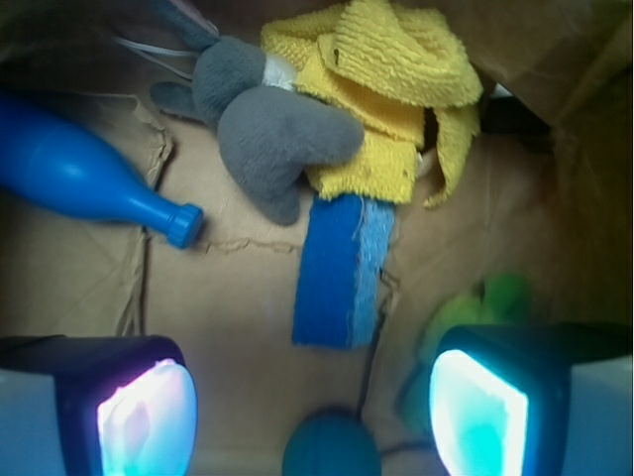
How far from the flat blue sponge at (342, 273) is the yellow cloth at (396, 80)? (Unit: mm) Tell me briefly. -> From the yellow cloth at (396, 80) to the flat blue sponge at (342, 273) it is 65 mm.
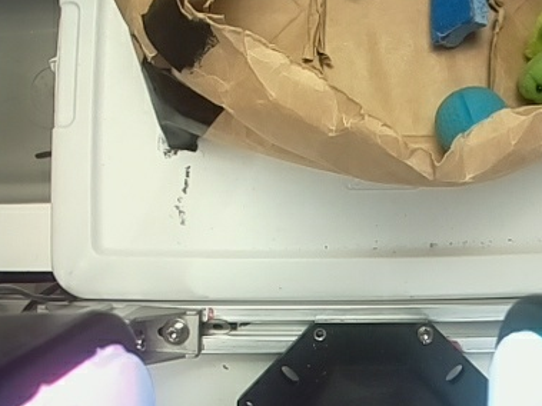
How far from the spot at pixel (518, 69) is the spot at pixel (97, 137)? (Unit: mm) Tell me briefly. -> From the spot at pixel (97, 137) to the spot at pixel (518, 69) it is 268 mm.
